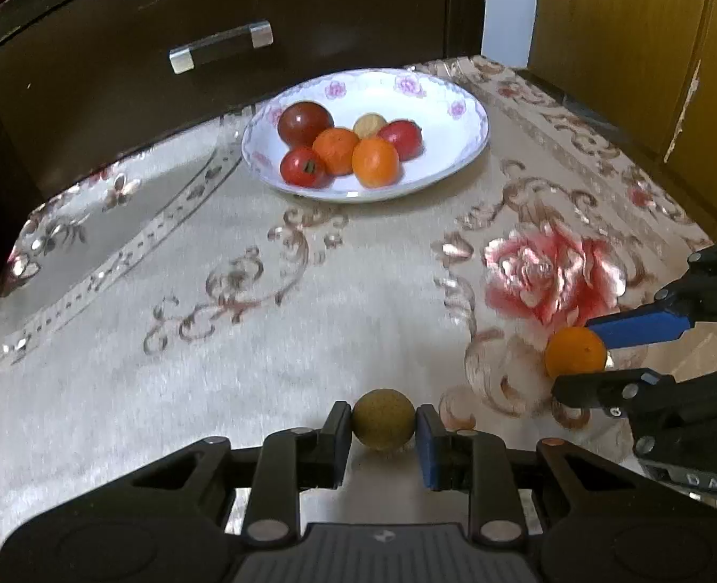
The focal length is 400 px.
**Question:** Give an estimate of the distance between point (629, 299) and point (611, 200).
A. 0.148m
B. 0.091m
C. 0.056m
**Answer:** B. 0.091m

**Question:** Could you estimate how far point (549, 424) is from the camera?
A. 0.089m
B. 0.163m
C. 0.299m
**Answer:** B. 0.163m

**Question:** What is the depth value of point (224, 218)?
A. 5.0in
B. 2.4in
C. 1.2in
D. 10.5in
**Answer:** D. 10.5in

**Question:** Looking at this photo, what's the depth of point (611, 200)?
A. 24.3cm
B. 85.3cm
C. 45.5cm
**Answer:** A. 24.3cm

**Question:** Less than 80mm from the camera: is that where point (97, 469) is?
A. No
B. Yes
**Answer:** A. No

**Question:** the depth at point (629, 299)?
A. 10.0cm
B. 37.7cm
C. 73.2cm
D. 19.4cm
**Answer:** D. 19.4cm

